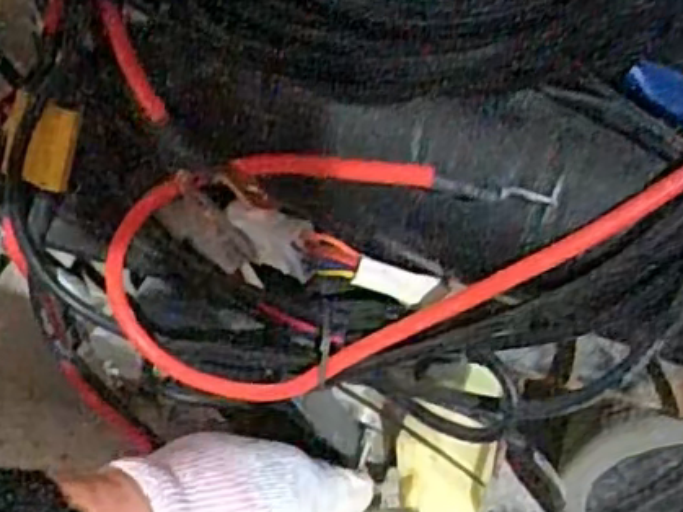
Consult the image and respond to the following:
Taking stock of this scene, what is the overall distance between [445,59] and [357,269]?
2.69 inches

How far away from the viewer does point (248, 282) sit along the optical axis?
31.3cm

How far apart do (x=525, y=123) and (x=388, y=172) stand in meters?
0.04

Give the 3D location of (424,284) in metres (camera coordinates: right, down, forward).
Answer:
(0.025, 0.009, 0.286)

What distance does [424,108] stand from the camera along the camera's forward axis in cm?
26.9

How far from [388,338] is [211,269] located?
0.228 feet

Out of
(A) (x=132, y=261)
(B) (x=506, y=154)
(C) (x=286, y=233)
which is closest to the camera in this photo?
(B) (x=506, y=154)

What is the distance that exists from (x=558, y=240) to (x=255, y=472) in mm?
122

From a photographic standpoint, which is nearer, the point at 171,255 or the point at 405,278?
the point at 405,278

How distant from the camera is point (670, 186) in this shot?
0.798 ft

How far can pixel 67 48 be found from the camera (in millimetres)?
331

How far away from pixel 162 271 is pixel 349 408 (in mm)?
106

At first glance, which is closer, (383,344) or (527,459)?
(383,344)

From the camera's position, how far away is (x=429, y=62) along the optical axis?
26.6 cm

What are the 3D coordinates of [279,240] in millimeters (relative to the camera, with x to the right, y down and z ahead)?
(-20, -5, 300)

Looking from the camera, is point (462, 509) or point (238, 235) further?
point (462, 509)

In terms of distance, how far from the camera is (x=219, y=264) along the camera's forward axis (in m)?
0.31

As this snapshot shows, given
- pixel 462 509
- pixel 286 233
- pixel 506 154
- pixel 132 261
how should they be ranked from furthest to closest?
1. pixel 462 509
2. pixel 132 261
3. pixel 286 233
4. pixel 506 154

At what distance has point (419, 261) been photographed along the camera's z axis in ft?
0.93

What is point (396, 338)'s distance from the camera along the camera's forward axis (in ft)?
0.92

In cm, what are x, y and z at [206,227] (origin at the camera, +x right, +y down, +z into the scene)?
(-4.4, -0.9, 30.6)

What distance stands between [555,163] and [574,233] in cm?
2.1

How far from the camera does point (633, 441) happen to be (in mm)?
337
